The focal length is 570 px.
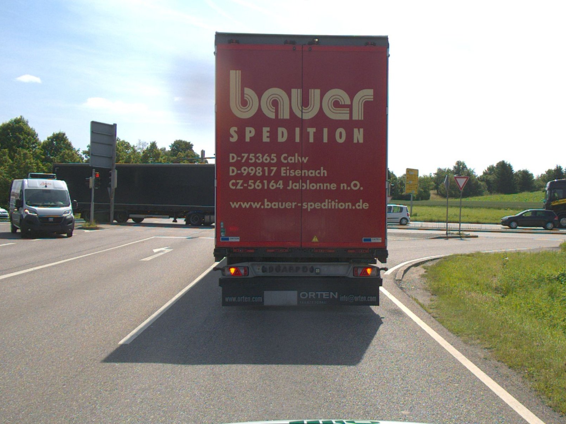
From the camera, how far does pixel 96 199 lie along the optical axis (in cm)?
4076

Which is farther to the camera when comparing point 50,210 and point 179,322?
point 50,210

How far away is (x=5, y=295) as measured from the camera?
9.63 m

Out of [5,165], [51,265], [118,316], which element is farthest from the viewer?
[5,165]

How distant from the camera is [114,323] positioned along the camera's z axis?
753 cm

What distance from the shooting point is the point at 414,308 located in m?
8.83

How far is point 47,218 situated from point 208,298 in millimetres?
17364

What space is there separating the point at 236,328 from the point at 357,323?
1.63m

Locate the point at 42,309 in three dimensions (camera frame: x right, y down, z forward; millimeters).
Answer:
(-3473, 1345, 8422)

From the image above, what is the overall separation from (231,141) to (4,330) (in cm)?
374

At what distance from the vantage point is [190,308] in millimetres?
8632

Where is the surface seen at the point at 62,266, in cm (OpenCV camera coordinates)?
(-531, 125, 1401)

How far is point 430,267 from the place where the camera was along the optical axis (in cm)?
1500

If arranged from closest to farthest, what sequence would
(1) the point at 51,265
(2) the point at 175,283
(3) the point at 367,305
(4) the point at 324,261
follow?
1. (3) the point at 367,305
2. (4) the point at 324,261
3. (2) the point at 175,283
4. (1) the point at 51,265

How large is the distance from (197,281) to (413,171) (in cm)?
5063

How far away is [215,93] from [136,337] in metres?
3.47

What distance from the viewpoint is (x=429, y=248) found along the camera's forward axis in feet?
73.2

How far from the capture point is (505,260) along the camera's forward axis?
632 inches

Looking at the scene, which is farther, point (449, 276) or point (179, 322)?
point (449, 276)

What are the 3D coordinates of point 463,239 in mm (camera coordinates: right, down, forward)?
(9229, 1310, 28834)

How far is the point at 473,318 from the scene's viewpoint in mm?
7874

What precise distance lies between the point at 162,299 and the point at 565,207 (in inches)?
1735

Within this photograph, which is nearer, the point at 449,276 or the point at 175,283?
the point at 175,283
